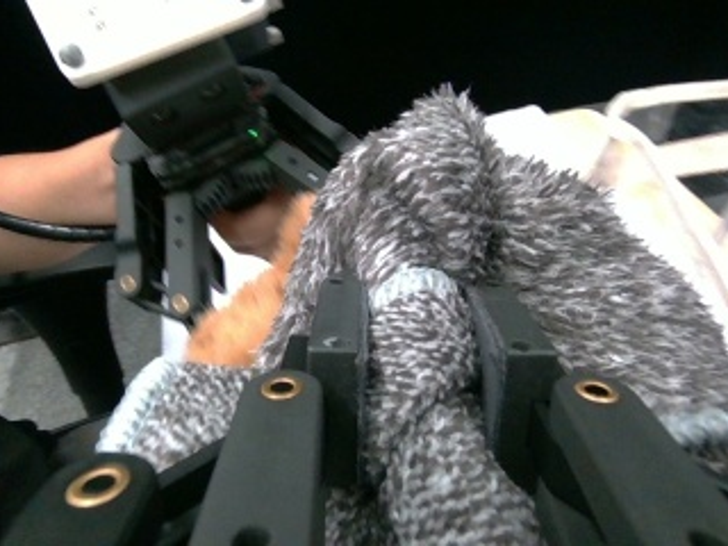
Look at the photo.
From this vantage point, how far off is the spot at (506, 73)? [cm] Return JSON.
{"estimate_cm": 125.1}
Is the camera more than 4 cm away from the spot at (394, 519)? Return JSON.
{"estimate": true}
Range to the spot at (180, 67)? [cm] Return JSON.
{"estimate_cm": 17.4}
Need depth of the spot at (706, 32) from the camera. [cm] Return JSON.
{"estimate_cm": 130.4}
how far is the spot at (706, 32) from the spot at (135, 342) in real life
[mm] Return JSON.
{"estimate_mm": 1731}
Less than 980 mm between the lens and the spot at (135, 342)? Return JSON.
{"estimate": false}
